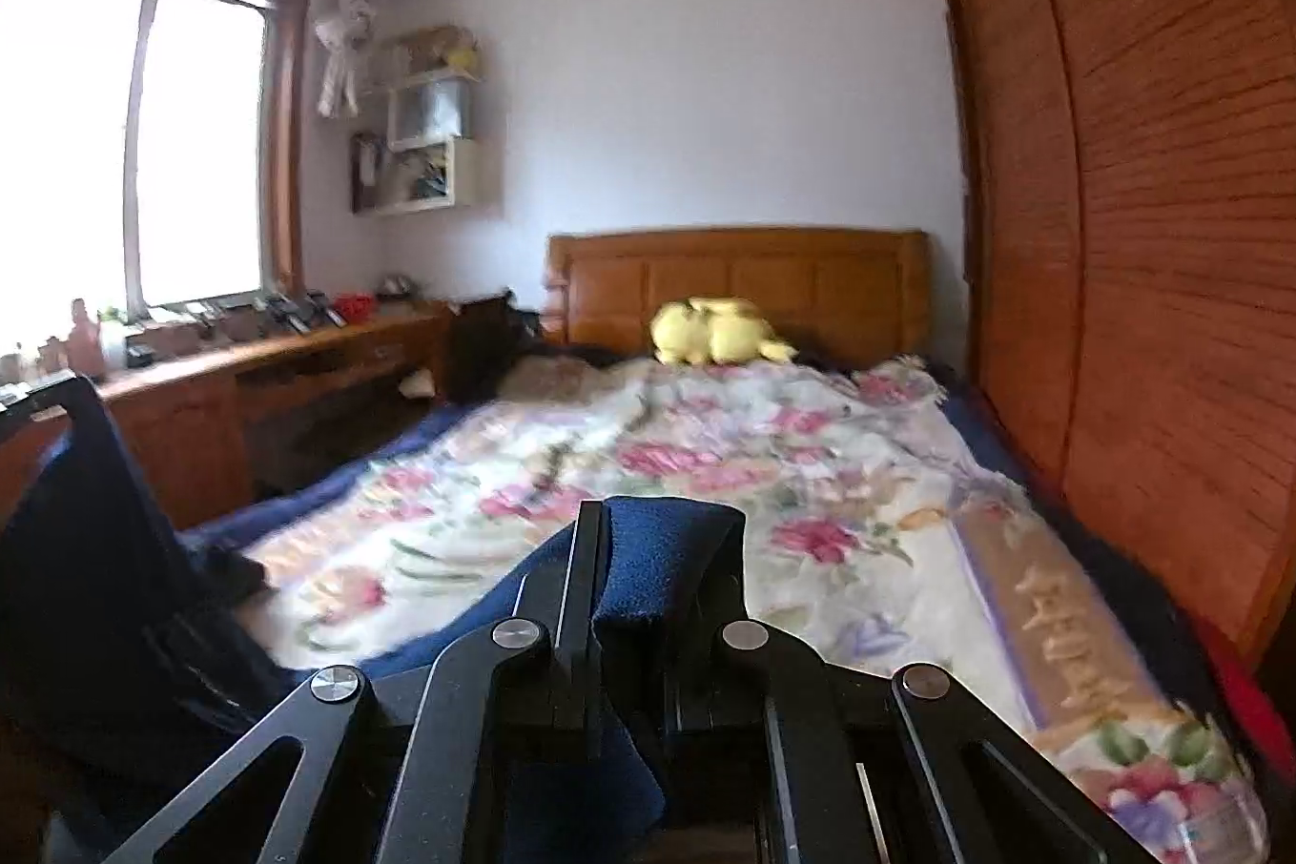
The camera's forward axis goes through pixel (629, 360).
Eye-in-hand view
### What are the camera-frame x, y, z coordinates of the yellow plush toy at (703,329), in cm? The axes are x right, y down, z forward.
(24.9, -11.3, 174.5)

